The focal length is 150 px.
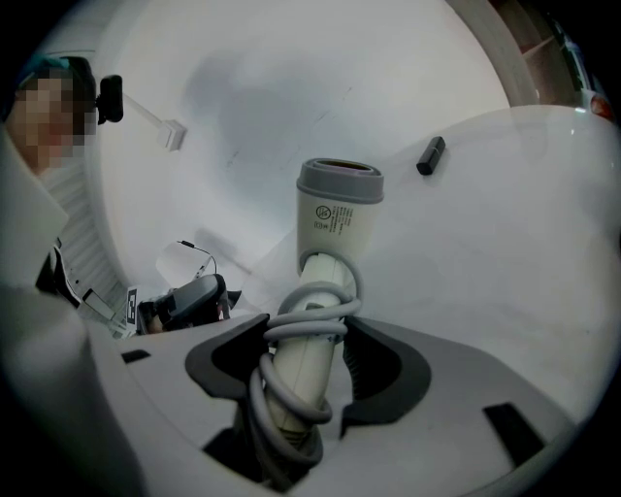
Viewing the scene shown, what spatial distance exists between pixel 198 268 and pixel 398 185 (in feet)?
2.149

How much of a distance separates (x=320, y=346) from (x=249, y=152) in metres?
0.502

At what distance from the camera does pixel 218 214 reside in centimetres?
53.3

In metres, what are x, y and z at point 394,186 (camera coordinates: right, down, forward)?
(0.137, -0.095, 0.208)

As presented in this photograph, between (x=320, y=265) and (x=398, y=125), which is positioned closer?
(x=320, y=265)

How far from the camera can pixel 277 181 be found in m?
0.439

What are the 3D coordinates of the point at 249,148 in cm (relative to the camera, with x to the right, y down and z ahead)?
(-18.1, -29.8, 37.9)

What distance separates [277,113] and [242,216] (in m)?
0.374

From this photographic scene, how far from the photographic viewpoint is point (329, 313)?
79mm

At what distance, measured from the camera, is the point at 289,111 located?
0.312m

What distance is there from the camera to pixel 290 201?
47.8 centimetres

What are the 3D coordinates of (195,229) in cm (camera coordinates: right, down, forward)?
(-54.2, -7.8, 59.4)

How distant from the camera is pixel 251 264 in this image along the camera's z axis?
69.3cm

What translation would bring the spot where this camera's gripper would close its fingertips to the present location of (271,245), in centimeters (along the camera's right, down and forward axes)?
(-15.3, -5.6, 49.7)

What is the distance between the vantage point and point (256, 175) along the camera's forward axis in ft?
1.415

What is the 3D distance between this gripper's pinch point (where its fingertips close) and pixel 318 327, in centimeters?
3.8

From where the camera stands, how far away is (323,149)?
371 mm

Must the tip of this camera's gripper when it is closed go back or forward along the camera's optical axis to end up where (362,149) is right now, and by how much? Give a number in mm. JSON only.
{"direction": "forward", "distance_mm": 250}

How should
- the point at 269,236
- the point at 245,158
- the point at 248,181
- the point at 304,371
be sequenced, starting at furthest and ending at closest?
the point at 269,236
the point at 248,181
the point at 245,158
the point at 304,371

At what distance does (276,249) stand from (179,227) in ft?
1.778

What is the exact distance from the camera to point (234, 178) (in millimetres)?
441

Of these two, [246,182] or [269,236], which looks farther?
[269,236]

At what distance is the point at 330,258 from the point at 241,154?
18.55 inches

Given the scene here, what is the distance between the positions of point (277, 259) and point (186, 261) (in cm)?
36.4

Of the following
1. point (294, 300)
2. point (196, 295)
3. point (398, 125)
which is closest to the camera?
point (294, 300)

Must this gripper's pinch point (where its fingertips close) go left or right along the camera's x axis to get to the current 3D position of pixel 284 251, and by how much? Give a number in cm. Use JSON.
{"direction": "left", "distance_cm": 7.4}

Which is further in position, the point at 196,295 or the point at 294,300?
the point at 196,295
